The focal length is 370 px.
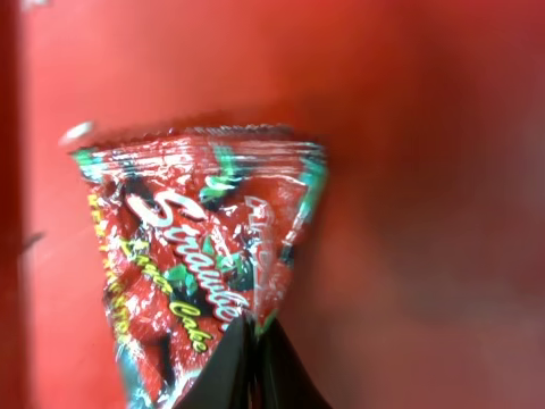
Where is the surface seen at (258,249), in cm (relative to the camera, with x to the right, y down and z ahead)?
(-0.3, 1.0, 8.6)

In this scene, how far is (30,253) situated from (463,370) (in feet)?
0.435

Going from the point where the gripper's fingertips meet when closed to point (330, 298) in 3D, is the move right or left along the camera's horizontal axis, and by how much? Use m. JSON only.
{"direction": "right", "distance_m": 0.021}

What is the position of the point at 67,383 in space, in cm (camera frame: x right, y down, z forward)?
(-6.3, 5.5, 10.9)

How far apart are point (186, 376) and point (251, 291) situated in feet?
0.101

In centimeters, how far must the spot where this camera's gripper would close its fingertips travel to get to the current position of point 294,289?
1.7

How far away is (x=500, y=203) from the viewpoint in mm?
97

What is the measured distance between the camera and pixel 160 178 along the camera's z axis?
0.081 metres

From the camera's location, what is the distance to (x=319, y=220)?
0.310ft

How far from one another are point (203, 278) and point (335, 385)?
6.1cm

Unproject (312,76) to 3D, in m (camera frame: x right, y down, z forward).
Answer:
(0.009, -0.028, 0.081)

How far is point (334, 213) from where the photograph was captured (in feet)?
0.308

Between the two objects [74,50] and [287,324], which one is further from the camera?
[287,324]

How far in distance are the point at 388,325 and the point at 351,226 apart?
35 mm

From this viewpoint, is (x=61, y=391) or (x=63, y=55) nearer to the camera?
(x=63, y=55)

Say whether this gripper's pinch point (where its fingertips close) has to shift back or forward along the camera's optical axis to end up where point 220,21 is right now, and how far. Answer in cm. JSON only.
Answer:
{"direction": "back", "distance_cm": 1.9}

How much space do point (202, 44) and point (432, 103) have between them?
53 millimetres

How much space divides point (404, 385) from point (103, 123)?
0.385 ft

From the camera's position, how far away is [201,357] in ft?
0.308

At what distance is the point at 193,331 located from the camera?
0.092m

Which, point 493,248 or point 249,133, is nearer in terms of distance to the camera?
point 249,133

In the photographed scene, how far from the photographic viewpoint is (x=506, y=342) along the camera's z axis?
0.378 ft

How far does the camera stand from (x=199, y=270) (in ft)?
0.290

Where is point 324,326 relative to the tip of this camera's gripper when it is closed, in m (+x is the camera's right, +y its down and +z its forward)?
(0.020, 0.002, 0.013)

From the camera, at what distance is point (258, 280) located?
0.087m
